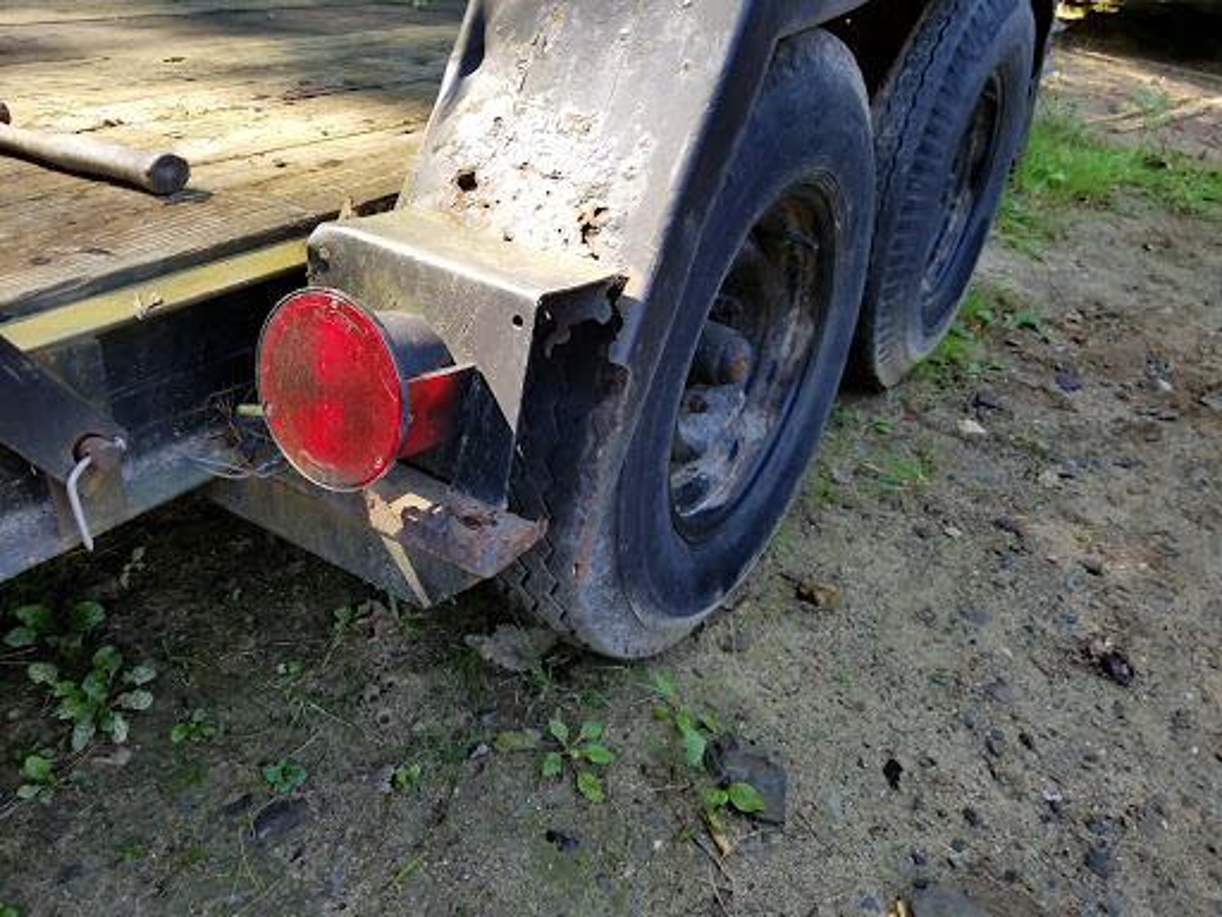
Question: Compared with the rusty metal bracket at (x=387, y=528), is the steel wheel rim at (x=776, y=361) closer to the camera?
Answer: no

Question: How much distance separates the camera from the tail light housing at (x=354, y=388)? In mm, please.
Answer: 1054 mm

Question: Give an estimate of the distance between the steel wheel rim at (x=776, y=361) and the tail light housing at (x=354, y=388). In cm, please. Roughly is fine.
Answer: 62 cm

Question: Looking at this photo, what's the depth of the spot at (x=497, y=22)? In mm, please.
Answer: 1191 mm

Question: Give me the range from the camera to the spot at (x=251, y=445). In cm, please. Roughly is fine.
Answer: 115 cm

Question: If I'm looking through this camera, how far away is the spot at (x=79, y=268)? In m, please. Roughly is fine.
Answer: 1.10 m

